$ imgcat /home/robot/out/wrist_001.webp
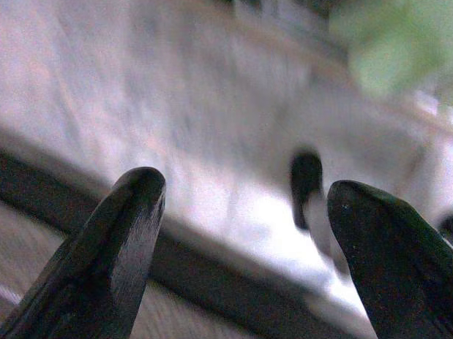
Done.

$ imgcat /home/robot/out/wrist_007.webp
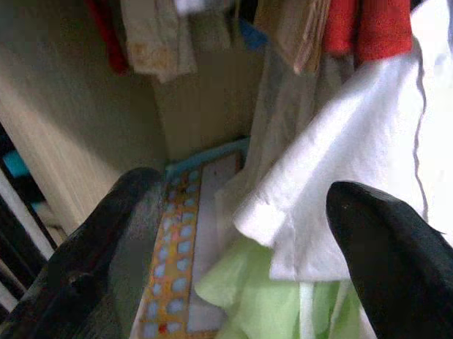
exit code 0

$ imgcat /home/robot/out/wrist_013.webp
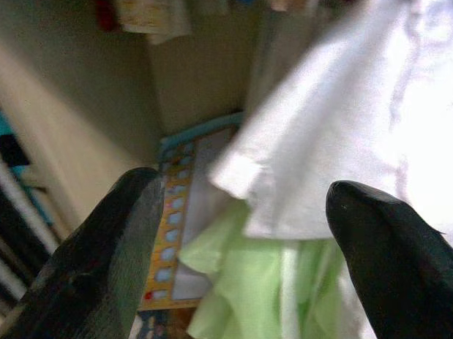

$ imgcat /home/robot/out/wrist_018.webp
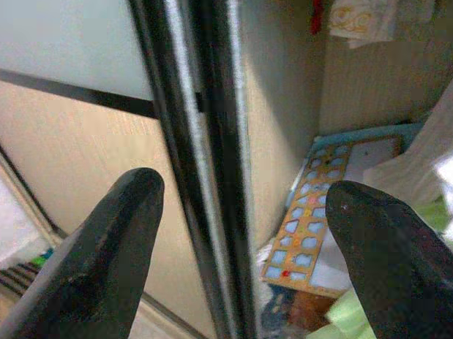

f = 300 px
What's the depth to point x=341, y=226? 3.7 in
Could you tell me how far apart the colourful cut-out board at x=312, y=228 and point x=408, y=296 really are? 21.7 in
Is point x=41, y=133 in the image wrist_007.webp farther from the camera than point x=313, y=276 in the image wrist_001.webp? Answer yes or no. no
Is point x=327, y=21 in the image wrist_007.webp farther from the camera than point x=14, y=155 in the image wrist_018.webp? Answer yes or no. no
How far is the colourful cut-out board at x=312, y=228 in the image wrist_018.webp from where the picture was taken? 23.3 in
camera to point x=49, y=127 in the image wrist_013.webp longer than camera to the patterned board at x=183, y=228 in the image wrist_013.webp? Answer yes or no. no
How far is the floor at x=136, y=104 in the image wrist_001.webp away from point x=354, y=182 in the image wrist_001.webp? 24.9 in
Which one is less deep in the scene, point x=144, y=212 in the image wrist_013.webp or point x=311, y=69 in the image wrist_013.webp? point x=144, y=212 in the image wrist_013.webp
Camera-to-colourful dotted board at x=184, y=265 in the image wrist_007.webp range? 22.3 in
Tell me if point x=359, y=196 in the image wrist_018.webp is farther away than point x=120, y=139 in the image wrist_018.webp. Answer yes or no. no
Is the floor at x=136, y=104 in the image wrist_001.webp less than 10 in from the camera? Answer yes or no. no
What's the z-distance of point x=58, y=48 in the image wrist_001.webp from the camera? 25.8 in
